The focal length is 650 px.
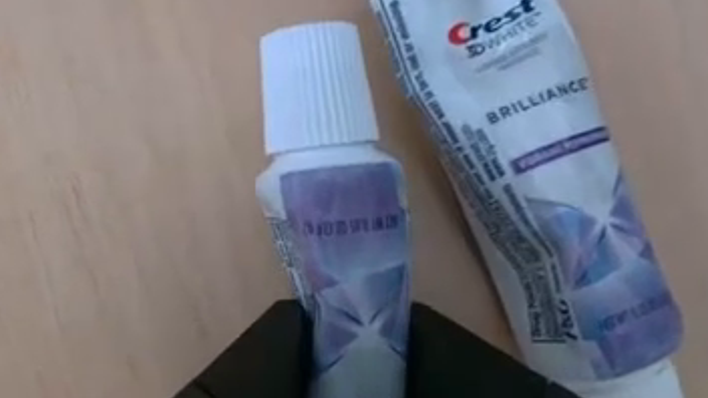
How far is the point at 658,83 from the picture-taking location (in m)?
0.128

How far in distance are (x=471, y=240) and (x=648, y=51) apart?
0.161ft

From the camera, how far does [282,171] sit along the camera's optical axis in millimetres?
90

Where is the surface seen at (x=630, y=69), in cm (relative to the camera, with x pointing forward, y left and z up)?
(12.7, -5.1, 2.4)

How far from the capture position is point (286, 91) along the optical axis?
3.64 inches

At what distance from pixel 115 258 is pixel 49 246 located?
1.3 centimetres

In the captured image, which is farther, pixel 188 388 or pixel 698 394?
pixel 698 394

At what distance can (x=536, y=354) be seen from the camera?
0.110m

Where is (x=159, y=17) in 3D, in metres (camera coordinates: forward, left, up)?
(0.122, 0.037, 0.034)

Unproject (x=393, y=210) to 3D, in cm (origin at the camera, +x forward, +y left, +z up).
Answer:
(9.2, -0.5, -0.2)

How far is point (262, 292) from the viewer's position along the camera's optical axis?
118 millimetres

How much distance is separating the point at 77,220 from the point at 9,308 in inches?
0.81

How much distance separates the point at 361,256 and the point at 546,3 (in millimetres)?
55

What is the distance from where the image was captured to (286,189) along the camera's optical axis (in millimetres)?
90

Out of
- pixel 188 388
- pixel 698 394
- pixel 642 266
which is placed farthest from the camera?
pixel 698 394

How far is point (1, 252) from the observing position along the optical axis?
11.5 cm

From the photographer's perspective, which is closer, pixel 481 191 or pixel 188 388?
pixel 188 388

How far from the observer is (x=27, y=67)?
0.119 metres

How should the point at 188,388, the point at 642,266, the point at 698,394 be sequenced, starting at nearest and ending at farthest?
1. the point at 188,388
2. the point at 642,266
3. the point at 698,394

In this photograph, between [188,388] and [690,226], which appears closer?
[188,388]

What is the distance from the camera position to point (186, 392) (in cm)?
7.1

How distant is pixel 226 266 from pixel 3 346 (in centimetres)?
4.4

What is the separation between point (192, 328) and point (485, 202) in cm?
5.6
